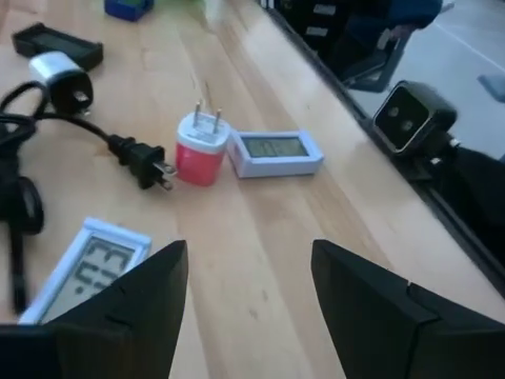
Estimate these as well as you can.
Distance from the fingertips to the pink-and-white plug: one hundred millimetres.
